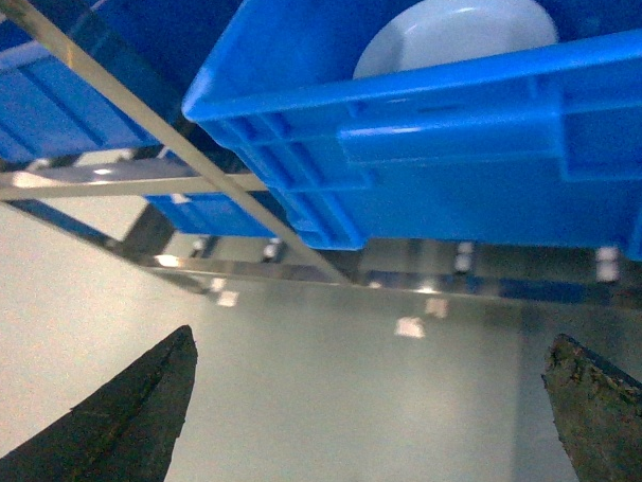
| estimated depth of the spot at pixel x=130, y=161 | 682 millimeters |
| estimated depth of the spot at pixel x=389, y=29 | 461 millimeters |
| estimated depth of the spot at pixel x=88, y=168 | 731 millimeters |
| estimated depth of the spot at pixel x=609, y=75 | 163 millimeters |
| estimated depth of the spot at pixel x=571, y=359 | 87 millimeters |
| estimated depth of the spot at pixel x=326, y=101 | 227 millimeters |
